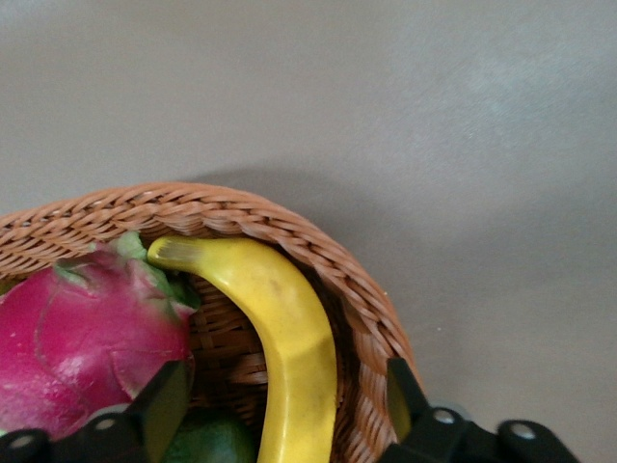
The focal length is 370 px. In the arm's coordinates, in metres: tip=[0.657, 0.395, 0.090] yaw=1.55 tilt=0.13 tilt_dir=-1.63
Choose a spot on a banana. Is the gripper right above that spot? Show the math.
Banana: pixel (281, 304)
Where the gripper would land: (295, 345)
Gap right in the image ≈ -0.006 m
Gap up in the image ≈ 0.022 m
Image right, in the arm's axes = (cos(yaw), sin(yaw)) = (cos(1.55), sin(1.55)) = (0.021, 1.000)
Image up, in the arm's axes = (-sin(yaw), cos(yaw)) = (-1.000, 0.021)
Move = gap right × image right + gap up × image up = -0.006 × (0.021, 1.000) + 0.022 × (-1.000, 0.021) = (-0.022, -0.006) m
Target = tip + move = (0.657, 0.395) + (-0.022, -0.006) = (0.635, 0.389) m
Distance to move = √((-0.022)² + (-0.006)²) = 0.023 m
Lined up (within 0.02 m)? 0.023 ≥ 0.02, so no
